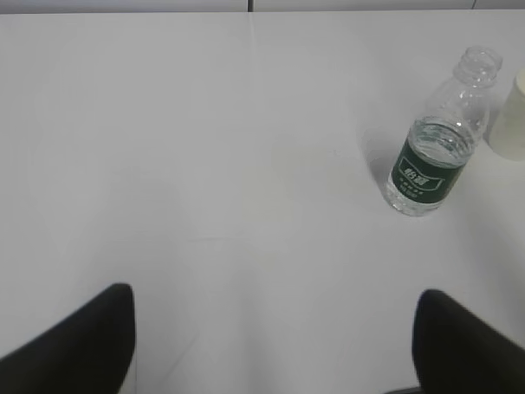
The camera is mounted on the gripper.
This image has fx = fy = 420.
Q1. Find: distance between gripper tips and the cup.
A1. Roughly 44.3 cm.

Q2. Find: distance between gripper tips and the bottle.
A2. Roughly 29.6 cm.

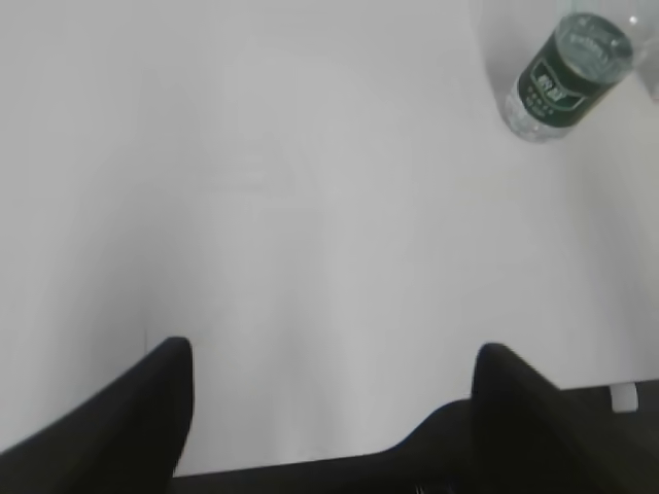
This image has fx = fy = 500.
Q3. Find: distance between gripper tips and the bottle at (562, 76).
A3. Roughly 29.8 cm.

